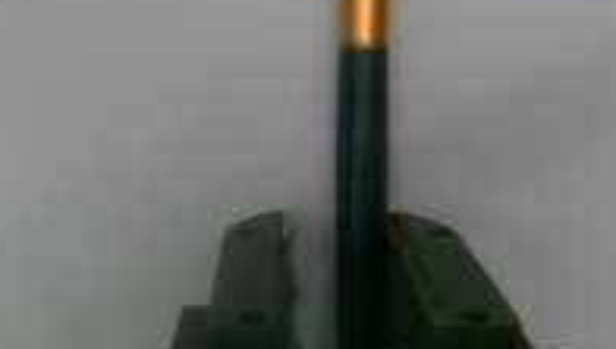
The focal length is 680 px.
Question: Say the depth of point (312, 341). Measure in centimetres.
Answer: about 10.2 centimetres

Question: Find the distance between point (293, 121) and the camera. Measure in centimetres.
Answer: about 10.9 centimetres

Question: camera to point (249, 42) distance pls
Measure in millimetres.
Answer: about 108 millimetres

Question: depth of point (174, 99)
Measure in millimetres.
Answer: about 107 millimetres

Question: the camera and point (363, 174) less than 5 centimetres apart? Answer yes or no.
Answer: no

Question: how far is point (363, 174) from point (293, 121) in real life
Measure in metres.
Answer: about 0.014 metres

